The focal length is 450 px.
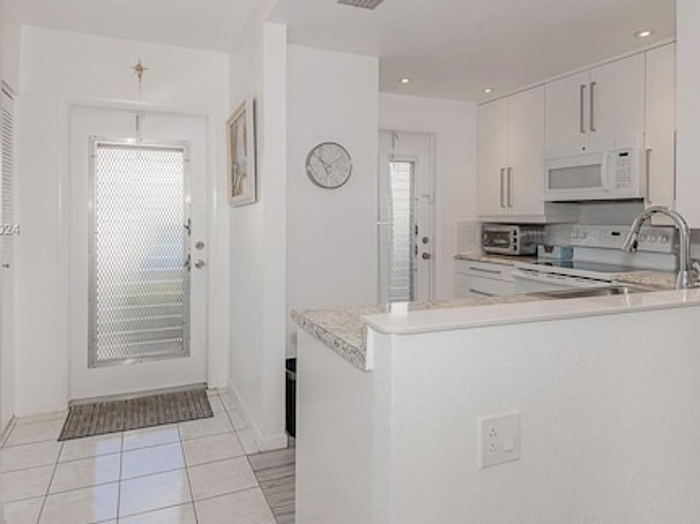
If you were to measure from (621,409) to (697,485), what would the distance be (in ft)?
1.52

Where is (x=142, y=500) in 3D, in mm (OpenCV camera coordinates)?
(-940, 1067, 2078)

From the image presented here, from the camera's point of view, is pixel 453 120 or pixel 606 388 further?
pixel 453 120

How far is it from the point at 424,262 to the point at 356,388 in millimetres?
3095

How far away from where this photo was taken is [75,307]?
3.05 metres

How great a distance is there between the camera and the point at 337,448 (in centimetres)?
132

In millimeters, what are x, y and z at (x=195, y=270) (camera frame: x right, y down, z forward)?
(-1158, 52, 3343)

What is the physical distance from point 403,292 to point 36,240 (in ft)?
9.39

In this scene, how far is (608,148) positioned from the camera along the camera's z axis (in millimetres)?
3147

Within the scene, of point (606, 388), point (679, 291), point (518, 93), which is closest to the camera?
point (606, 388)

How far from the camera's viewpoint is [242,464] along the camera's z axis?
7.89ft

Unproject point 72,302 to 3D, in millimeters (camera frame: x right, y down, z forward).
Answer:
(-1902, 271, 3037)

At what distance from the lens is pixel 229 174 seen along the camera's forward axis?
306cm

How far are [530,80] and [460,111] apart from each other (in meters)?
0.77

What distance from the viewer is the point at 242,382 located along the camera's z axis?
297 centimetres

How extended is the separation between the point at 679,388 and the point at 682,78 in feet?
4.99

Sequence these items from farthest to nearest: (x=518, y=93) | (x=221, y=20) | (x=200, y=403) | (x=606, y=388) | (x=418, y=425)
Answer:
1. (x=518, y=93)
2. (x=200, y=403)
3. (x=221, y=20)
4. (x=606, y=388)
5. (x=418, y=425)

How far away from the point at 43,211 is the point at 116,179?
1.63 feet

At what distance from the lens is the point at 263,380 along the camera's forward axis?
256 centimetres

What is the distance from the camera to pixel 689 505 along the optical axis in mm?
1500

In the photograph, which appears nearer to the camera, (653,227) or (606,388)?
(606,388)

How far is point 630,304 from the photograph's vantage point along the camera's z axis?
133 centimetres
